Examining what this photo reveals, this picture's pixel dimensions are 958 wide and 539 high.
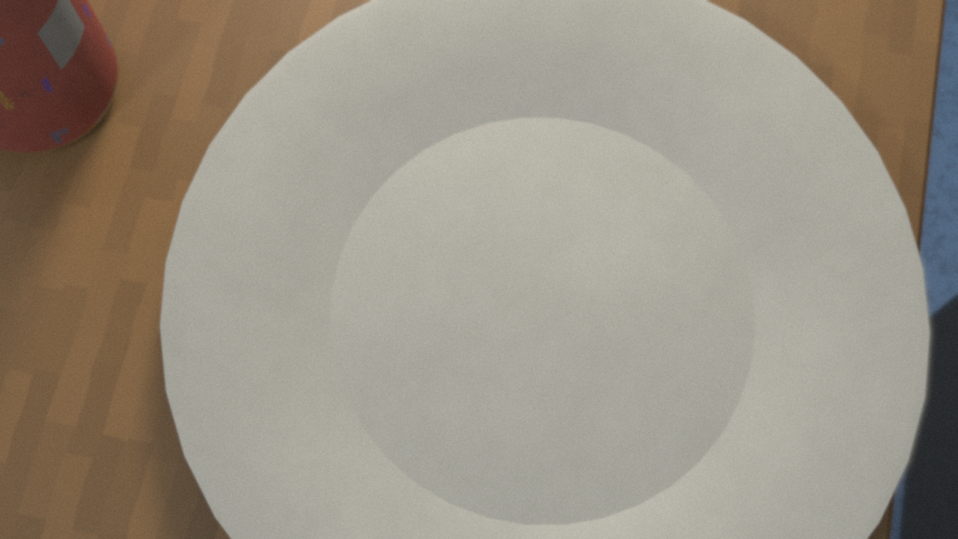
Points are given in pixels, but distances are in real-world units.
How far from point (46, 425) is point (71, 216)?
0.219 feet

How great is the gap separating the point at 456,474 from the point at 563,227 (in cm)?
8.4

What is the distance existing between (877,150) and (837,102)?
0.026 m

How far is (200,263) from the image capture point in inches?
14.93

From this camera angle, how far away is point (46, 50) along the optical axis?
0.359m

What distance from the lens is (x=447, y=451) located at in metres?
0.374

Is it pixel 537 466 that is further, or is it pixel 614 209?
pixel 614 209

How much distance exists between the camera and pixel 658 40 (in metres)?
0.406

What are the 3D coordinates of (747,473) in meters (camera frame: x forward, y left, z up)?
(0.368, -0.078, -0.059)

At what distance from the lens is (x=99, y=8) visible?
0.424m

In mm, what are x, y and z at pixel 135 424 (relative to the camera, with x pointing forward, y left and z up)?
(380, 103, -46)

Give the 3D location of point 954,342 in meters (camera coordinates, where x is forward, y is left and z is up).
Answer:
(1.177, -0.441, -0.068)

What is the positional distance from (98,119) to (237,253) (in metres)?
0.069

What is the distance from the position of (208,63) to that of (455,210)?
0.320ft

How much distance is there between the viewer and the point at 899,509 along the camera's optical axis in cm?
123.5

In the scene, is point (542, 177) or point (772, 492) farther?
point (542, 177)

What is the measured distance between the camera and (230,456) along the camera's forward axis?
1.185ft

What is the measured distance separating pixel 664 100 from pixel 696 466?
0.116 meters

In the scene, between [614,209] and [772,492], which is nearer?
[772,492]

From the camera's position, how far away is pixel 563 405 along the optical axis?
0.378 metres

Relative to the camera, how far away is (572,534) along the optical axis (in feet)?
1.198
